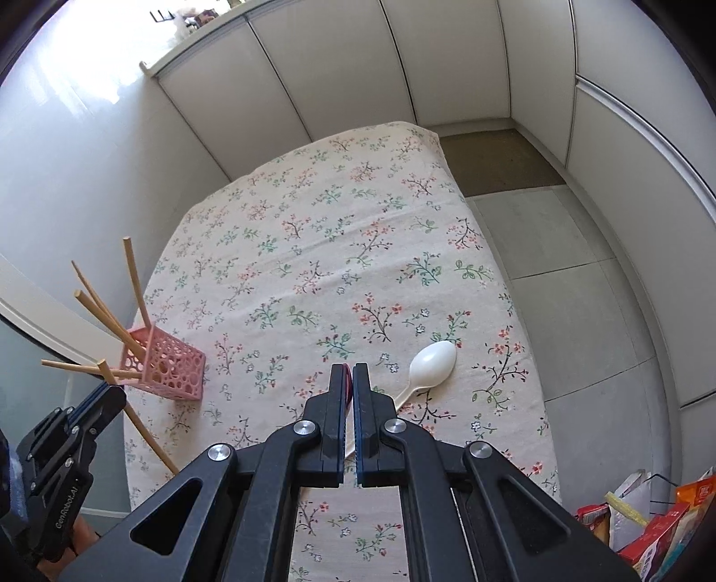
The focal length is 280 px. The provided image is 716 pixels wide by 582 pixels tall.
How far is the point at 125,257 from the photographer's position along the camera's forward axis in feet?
1.738

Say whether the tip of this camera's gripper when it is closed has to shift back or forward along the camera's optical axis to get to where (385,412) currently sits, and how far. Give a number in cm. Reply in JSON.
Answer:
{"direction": "back", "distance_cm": 4.1}

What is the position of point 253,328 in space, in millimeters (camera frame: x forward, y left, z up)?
(339, 125, -34)

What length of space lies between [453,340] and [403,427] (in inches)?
7.63

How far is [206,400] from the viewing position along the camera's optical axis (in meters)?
0.310

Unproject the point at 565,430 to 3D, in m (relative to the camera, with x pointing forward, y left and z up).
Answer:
(0.387, -0.444, -0.264)

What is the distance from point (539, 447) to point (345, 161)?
20.08 inches

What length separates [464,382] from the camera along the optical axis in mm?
231

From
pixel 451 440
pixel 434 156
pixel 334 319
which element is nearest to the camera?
pixel 451 440

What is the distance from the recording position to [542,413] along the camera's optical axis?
0.633 ft

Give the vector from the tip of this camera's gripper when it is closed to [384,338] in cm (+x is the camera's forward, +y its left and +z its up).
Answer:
(14.9, -3.5, 0.0)

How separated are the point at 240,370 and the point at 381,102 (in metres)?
0.954

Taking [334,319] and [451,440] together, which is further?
[334,319]

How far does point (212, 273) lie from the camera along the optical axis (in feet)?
1.419

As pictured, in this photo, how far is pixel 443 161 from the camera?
41.5cm

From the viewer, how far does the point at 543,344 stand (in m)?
0.490

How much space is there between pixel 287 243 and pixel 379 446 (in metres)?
0.369

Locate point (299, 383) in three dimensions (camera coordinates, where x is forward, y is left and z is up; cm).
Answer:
(28.4, 5.4, -8.8)

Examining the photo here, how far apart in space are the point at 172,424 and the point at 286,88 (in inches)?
39.31

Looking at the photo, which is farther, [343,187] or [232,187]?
[232,187]

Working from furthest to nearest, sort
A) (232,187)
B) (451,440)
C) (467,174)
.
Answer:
(467,174)
(232,187)
(451,440)

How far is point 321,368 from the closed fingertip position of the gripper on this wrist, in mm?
162

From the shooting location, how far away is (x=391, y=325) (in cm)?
28.2

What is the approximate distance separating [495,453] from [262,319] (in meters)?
0.318

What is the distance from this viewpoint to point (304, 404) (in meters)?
0.271

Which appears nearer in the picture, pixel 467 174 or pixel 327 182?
pixel 327 182

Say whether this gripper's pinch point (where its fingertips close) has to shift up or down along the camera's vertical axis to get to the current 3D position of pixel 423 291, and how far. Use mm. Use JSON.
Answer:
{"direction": "up", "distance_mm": 48}
